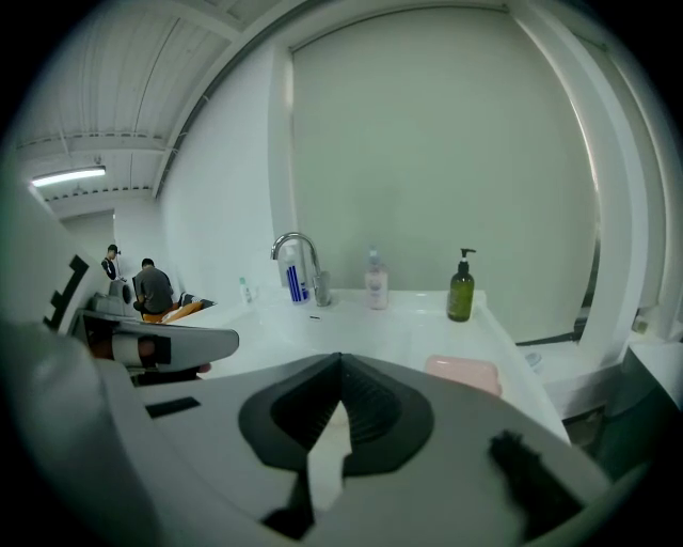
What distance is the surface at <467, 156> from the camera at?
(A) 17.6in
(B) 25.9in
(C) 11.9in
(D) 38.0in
A
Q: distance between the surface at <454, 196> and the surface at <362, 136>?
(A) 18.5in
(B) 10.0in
A
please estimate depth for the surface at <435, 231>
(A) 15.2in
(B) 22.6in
B
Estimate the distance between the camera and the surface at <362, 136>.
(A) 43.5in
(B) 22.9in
B
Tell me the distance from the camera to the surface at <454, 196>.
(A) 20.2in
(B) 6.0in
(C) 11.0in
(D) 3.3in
A
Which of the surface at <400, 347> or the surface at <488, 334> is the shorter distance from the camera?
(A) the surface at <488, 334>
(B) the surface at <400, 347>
A
